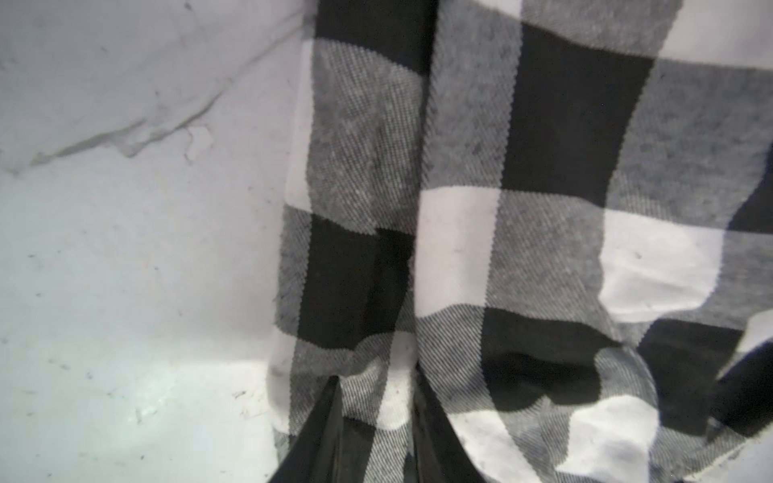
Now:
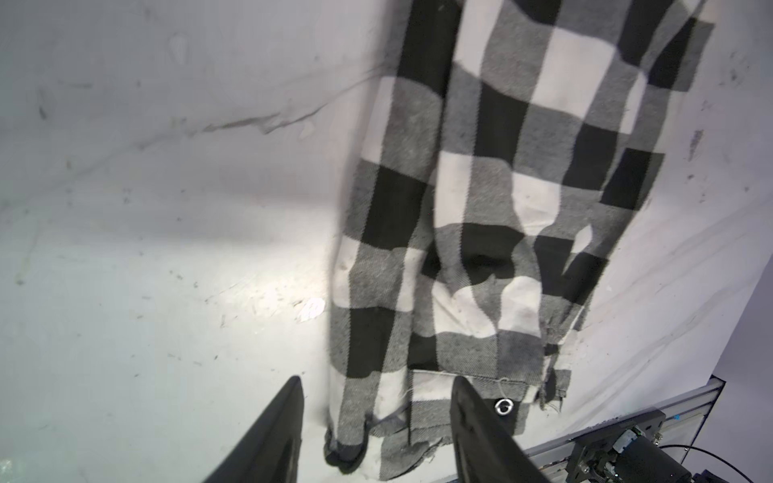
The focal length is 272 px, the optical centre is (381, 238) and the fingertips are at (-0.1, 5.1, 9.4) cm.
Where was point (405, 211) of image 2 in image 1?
[375, 286]
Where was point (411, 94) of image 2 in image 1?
[342, 75]
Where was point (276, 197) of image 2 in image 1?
[166, 264]
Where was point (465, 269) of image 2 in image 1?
[486, 382]
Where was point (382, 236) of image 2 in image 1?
[333, 330]
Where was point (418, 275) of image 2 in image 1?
[413, 374]
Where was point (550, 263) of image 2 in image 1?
[685, 370]
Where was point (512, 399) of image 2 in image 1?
out of view
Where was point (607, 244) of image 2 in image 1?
out of view
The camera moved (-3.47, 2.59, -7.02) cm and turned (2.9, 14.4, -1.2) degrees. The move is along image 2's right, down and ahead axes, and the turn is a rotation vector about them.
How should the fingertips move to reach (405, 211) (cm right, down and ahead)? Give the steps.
Same point in image 1: (375, 286)
Lens distortion: small
Without the rotation = (375, 286) rotated by (-2.9, -14.4, 1.2) degrees = (303, 302)
Disparity in x = 303 - 405 = -102 px
Pixels from centre = 303 - 381 = -78 px
Depth = (focal length * move right - pixels from centre * move ahead) / disparity = (272 * (-3.47) - (-78) * (-7.02)) / (-102) = (-943.84 - 547.56) / (-102) = -1491.4 / (-102) = 14.6 cm
Right of the camera = (x - centre x) * depth / focal length = (405 - 381) * 14.6 / 272 = 1.3 cm
Down from the camera = (y - centre y) * depth / focal length = (211 - 238) * 14.6 / 272 = -1.4 cm
Offset = (right, down, depth) - fingertips = (1.3, -1.4, 14.6) - (-0.1, 5.1, 9.4) = (1.4, -6.5, 5.2) cm
Would the fingertips close on that exact spot? no
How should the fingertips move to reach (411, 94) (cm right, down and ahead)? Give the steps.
Same point in image 1: (342, 75)
Lens distortion: small
Without the rotation = (342, 75) rotated by (-2.9, -14.4, 1.2) degrees = (274, 81)
Disparity in x = 274 - 411 = -137 px
Pixels from centre = 274 - 381 = -107 px
Depth = (focal length * move right - pixels from centre * move ahead) / disparity = (272 * (-3.47) - (-107) * (-7.02)) / (-137) = (-943.84 - 751.14) / (-137) = -1694.98 / (-137) = 12.4 cm
Right of the camera ~ 1.4 cm
Down from the camera ~ -6.1 cm
Offset = (right, down, depth) - fingertips = (1.4, -6.1, 12.4) - (-0.1, 5.1, 9.4) = (1.5, -11.2, 3.0) cm
Would the fingertips close on that exact spot? no
